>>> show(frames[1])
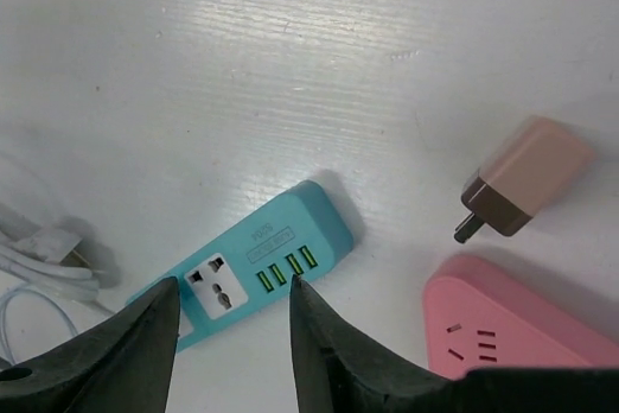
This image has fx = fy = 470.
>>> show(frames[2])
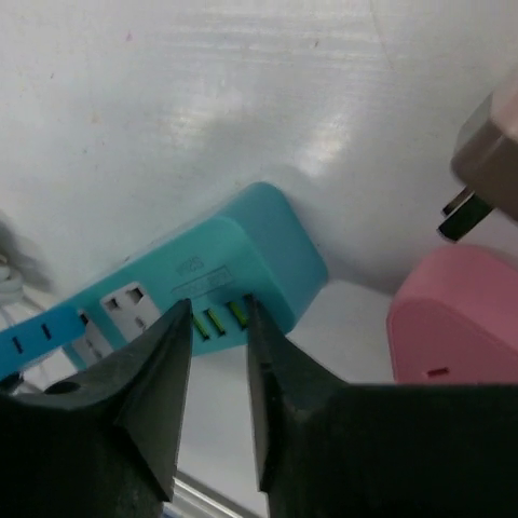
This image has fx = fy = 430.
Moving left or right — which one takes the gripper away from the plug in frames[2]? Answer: Left.
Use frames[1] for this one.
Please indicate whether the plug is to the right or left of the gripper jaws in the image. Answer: Right.
